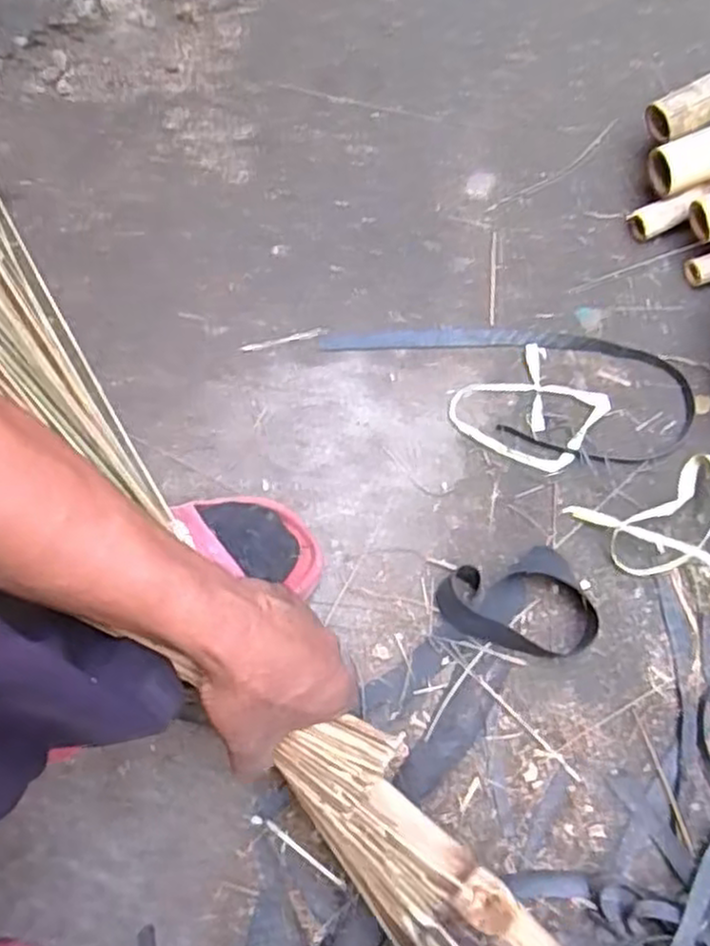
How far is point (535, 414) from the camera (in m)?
0.614
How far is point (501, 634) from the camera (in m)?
0.559
